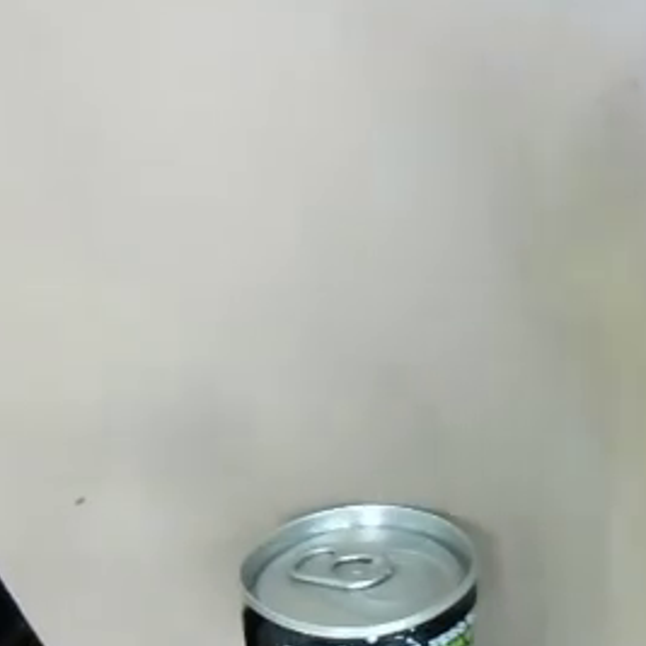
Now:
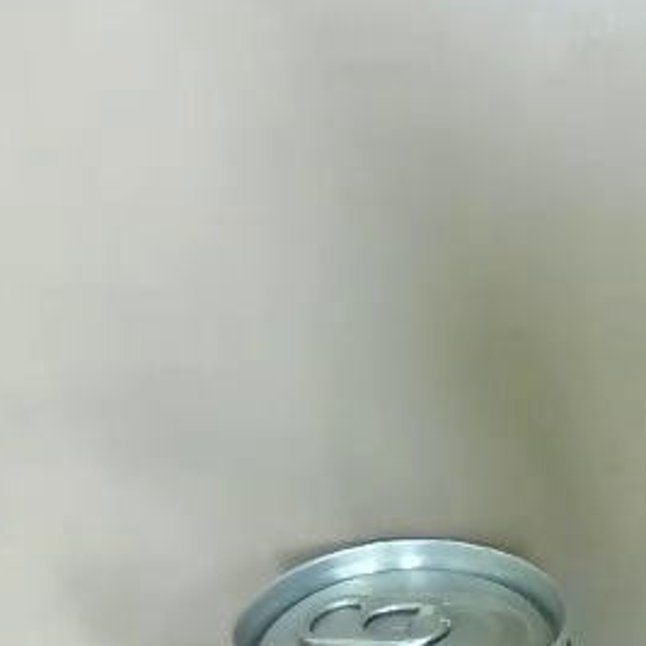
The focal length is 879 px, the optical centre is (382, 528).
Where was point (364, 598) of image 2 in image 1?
[335, 547]
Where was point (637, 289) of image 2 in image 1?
[535, 325]
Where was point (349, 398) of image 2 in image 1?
[336, 409]
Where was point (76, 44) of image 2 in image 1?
[132, 158]
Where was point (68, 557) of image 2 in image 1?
[142, 530]
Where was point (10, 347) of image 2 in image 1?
[96, 374]
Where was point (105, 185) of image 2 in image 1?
[158, 259]
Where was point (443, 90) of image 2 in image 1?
[386, 188]
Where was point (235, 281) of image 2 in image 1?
[253, 327]
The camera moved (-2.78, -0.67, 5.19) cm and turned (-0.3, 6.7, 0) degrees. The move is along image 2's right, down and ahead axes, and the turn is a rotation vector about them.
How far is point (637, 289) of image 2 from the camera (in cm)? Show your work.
Match in image 1: (535, 325)
Lens distortion: too large to triangulate
Depth ≈ 12.6 cm
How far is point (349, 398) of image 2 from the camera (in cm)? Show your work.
Match in image 1: (336, 409)
Lens distortion: small
Corrected for the turn = (336, 409) rotated by (0.3, -6.7, 0) degrees = (232, 403)
Disparity in x = 232 − 349 = -117 px
Pixels from centre = 232 − 382 = -150 px
Depth = (focal length × move right − pixels from centre × move ahead) / disparity = (879 × (-2.78) − (-150) × 5.19) / (-117) = (-2443.62 − (-778.5)) / (-117) = -1665.12 / (-117) = 14.2 cm
